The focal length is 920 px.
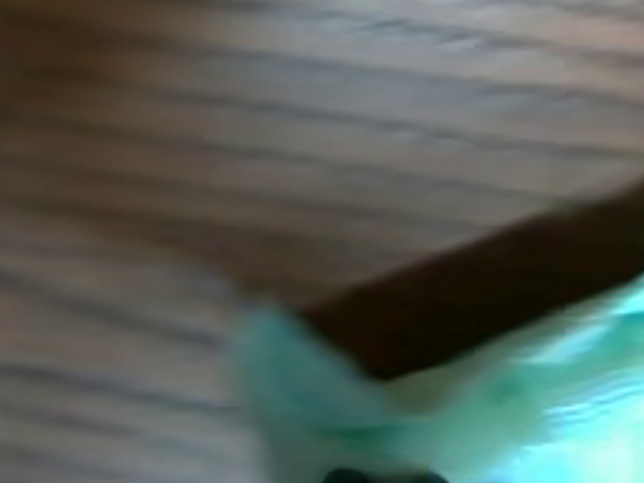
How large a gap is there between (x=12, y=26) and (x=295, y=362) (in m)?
0.053

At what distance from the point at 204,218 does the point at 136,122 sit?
1.4 cm

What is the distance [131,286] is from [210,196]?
1.5 centimetres

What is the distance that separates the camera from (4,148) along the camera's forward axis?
10.7 cm

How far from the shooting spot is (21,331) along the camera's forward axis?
11.5 cm

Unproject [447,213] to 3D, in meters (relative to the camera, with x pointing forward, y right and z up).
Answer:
(0.117, 0.016, 0.004)

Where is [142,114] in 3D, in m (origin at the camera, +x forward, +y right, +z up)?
(0.108, -0.021, 0.015)

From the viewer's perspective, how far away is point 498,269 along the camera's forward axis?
0.398ft

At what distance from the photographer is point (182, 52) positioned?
0.106m

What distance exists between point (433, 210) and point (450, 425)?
0.092 feet

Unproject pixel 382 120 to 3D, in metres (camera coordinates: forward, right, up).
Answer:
(0.112, 0.008, 0.015)

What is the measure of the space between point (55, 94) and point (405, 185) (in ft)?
0.141

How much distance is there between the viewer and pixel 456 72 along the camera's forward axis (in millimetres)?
111

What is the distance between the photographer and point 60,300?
0.375 feet

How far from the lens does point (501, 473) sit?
0.119 meters

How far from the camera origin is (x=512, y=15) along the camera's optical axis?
11.0cm

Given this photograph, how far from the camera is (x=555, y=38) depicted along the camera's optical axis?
11.2 cm
